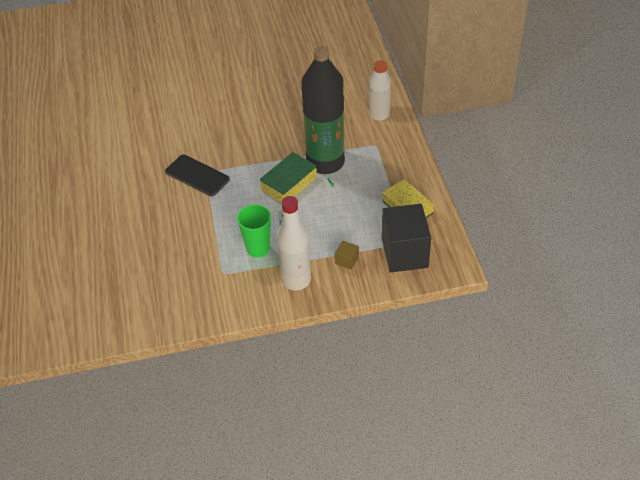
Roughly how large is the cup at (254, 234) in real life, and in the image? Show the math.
Actual size ≈ 10.8 cm
Opposite edges: (254, 204), (254, 256)
Size in pixels = 256 - 204 = 52 px
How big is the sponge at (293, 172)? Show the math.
Actual size ≈ 11.7 cm
Opposite edges: (268, 194), (308, 161)
Size in pixels = sqrt((308 - 268)^2 + (194 - 161)^2) = 52 px
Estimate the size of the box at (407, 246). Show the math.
Actual size ≈ 12.8 cm
Opposite edges: (402, 206), (410, 269)
Size in pixels = sqrt((410 - 402)^2 + (269 - 206)^2) = 64 px
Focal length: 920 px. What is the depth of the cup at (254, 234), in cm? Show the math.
Distance from the camera = focal length * actual size / size in pixels = 920 * 10.8 / 52 = 191.1 cm
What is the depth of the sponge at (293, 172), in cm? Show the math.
Distance from the camera = focal length * actual size / size in pixels = 920 * 11.7 / 52 = 207.0 cm
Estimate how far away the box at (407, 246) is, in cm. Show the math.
Distance from the camera = focal length * actual size / size in pixels = 920 * 12.8 / 64 = 184.0 cm
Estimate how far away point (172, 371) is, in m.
2.799
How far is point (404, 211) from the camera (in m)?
1.857
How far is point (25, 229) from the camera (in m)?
1.989
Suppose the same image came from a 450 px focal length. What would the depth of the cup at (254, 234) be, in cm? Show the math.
Distance from the camera = focal length * actual size / size in pixels = 450 * 10.8 / 52 = 93.5 cm
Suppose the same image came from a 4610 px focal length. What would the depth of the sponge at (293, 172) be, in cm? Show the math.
Distance from the camera = focal length * actual size / size in pixels = 4610 * 11.7 / 52 = 1037.2 cm
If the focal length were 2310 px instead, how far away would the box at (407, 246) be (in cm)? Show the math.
Distance from the camera = focal length * actual size / size in pixels = 2310 * 12.8 / 64 = 462.0 cm
